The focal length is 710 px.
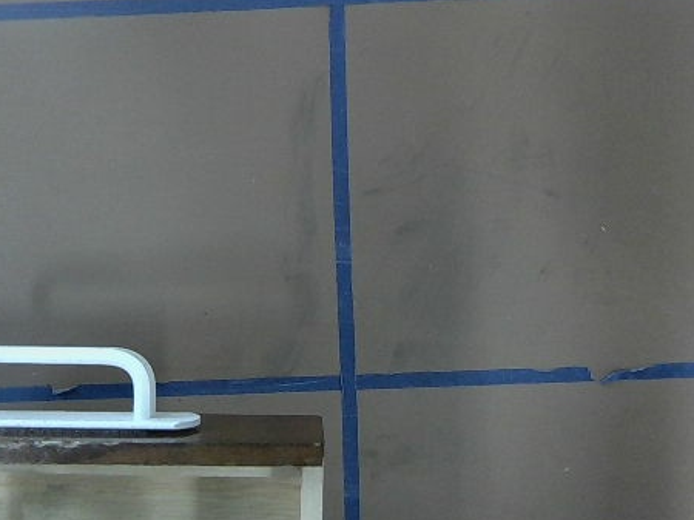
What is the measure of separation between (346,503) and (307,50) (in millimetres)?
290

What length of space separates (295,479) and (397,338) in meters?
0.14

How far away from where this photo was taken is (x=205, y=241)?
44.8 cm

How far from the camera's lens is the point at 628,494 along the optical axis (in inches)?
18.44

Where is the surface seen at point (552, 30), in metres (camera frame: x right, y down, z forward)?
(0.126, -0.141, 0.449)

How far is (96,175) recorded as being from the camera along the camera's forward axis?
44.3cm

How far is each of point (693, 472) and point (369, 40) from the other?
0.35m

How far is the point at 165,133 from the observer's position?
443 mm

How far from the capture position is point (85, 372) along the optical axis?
0.45 meters

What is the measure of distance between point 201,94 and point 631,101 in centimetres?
26.7

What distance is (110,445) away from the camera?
27.7 cm

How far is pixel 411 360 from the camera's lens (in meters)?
0.46

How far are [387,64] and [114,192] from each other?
18.8cm

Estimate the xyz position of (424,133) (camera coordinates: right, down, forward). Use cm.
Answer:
(4.8, -7.9, 44.9)

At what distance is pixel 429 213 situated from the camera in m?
0.45

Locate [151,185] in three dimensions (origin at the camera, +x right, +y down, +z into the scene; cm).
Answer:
(-12.3, -4.7, 44.5)

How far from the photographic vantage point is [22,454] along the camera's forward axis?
0.904ft

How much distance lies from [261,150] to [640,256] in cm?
24.8
